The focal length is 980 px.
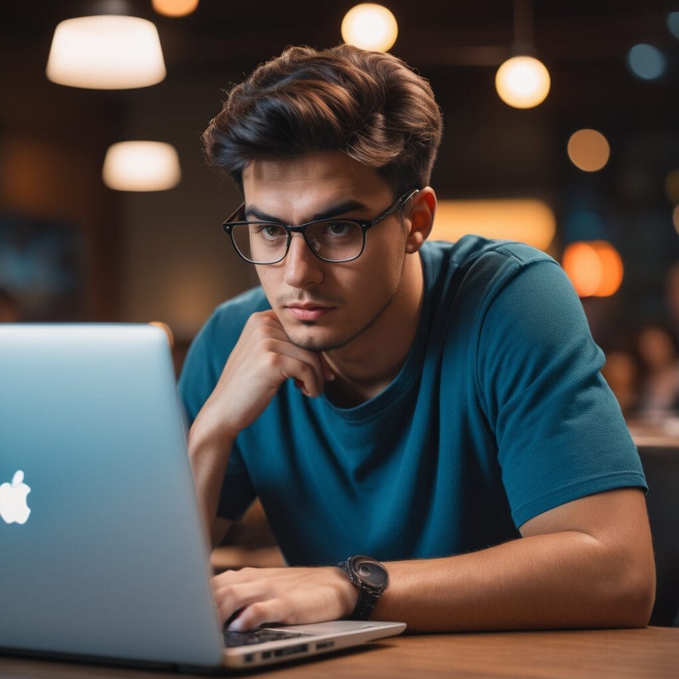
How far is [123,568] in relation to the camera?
89 centimetres

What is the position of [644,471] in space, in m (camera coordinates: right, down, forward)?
(0.48, 0.21, 1.53)

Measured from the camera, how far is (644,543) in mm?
1238

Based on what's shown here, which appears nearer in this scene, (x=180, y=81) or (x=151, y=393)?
(x=151, y=393)

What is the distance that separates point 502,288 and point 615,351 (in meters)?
6.99

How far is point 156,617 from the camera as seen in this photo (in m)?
0.88

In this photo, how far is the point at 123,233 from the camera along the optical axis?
8.17m

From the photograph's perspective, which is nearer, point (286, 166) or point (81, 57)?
point (286, 166)

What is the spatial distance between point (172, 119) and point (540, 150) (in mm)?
3144

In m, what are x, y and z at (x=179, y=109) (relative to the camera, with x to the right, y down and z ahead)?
(-1.35, -1.94, 8.30)

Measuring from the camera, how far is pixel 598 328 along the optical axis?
8.56 m

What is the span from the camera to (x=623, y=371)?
6.82 m

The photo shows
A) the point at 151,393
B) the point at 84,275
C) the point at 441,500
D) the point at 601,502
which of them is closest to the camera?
the point at 151,393

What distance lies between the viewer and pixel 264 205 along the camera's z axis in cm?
146

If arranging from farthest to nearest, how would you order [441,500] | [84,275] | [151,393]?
[84,275]
[441,500]
[151,393]

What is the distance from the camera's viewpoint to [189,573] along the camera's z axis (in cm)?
86

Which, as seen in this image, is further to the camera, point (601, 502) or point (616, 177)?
point (616, 177)

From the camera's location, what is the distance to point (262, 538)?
10.4ft

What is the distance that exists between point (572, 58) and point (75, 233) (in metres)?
4.22

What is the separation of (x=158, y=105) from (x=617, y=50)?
12.3ft

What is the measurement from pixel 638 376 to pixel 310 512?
18.3ft

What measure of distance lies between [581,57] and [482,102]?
891mm

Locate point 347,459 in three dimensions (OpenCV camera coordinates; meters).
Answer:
(0.01, 0.20, 1.62)
